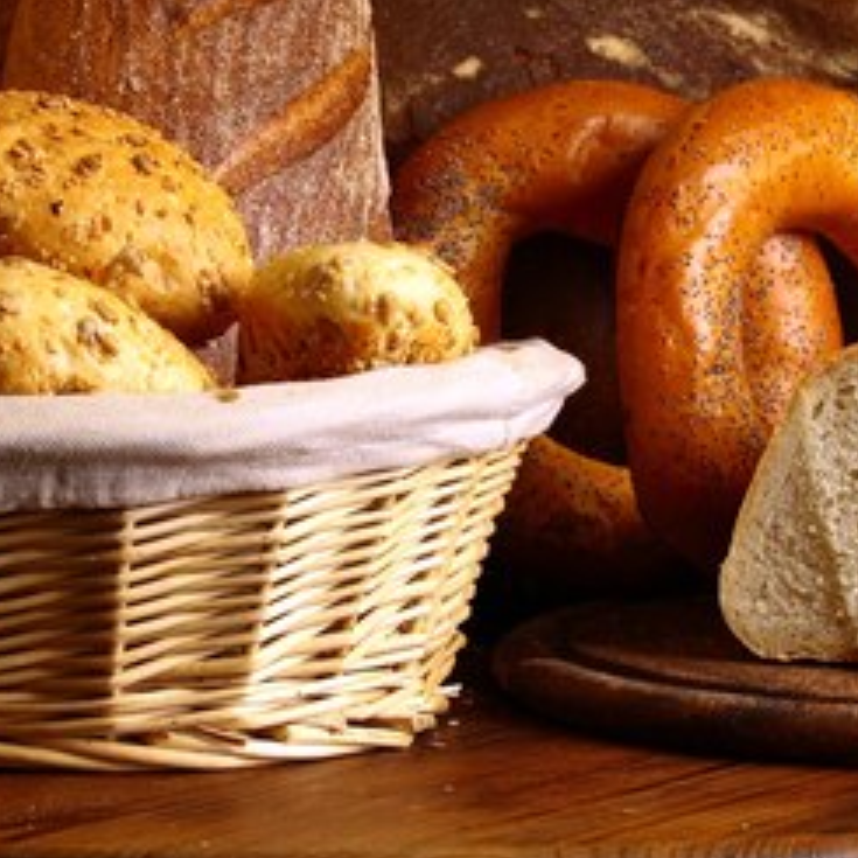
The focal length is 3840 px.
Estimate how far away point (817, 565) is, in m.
0.980
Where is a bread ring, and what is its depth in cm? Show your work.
Position in the image: (583, 201)
Edges: (537, 89), (646, 583)
Span in pixels = √((646 − 537)² + (583 − 89)²) = 506 px
Real span ≈ 14.8 cm
Distance from the camera = focal length × real span ÷ span in pixels = 3840 × 14.8 ÷ 506 = 112.3 cm
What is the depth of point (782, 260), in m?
1.121
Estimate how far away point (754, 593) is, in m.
0.985
